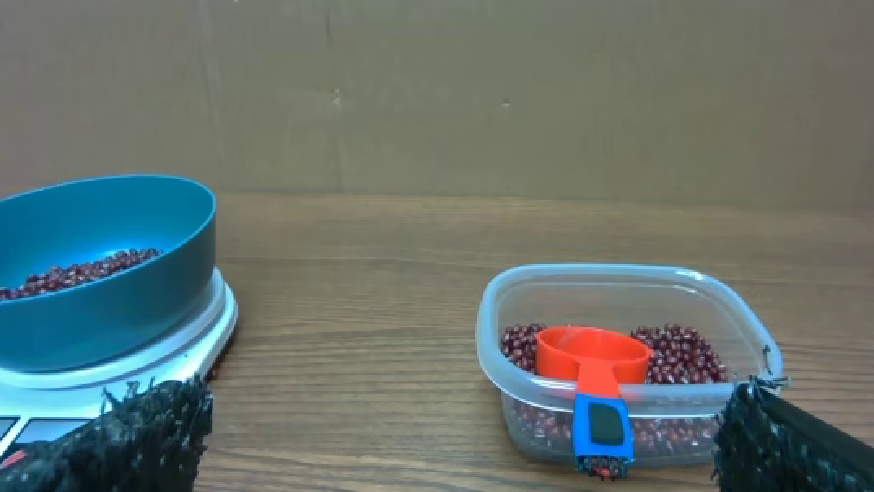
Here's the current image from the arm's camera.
forward reach from the fingertips to the bowl @ <62, 225> (m) ... 0.28
forward reach from the fingertips to the scoop @ <573, 359> (m) ... 0.15
forward reach from the fingertips to the white scale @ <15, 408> (m) ... 0.15
end effector lateral offset to the white scale (m; count right as positive) ... -0.26
left/right shift for the bowl @ <62, 225> (m; positive means right) ... -0.30
L/R of the scoop @ <573, 359> w.r.t. gripper ... right
